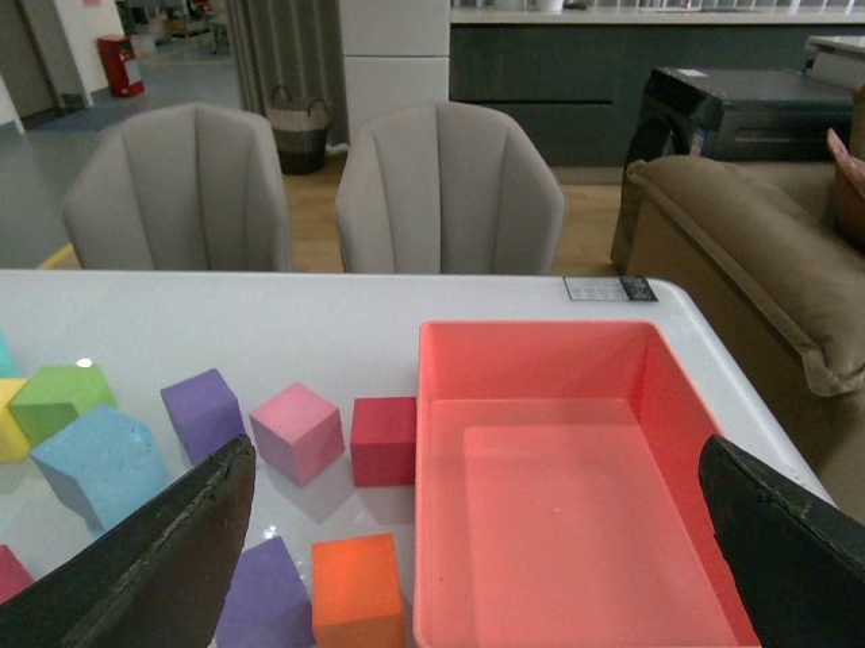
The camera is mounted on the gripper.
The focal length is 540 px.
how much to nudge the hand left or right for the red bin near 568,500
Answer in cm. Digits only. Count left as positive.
-12.0
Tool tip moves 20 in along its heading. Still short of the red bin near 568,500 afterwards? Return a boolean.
False
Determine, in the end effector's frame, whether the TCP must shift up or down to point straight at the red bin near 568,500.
down
